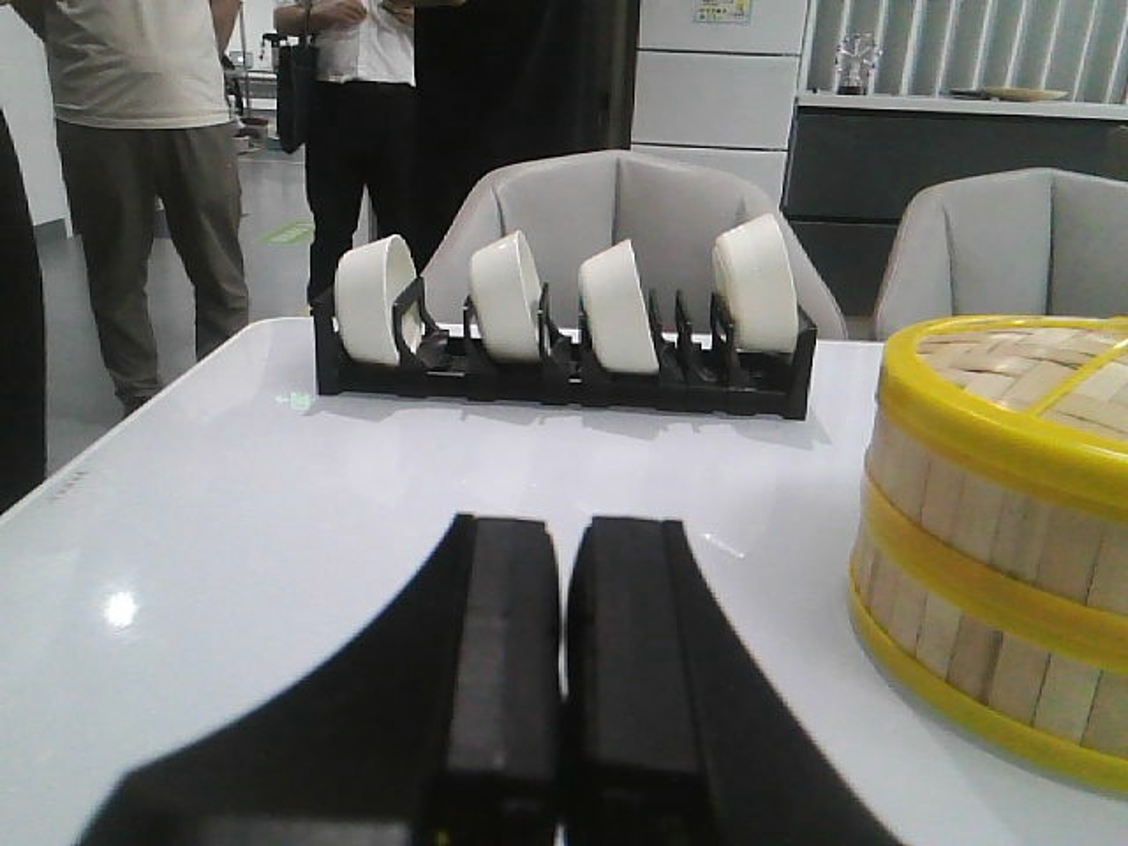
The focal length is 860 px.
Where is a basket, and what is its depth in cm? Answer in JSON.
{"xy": [989, 563], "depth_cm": 35.5}
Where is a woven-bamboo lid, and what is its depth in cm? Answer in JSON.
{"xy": [1016, 397], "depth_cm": 35.5}
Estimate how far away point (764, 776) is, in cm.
7.0
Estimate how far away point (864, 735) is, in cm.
37.4
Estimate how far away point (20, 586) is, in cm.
45.0
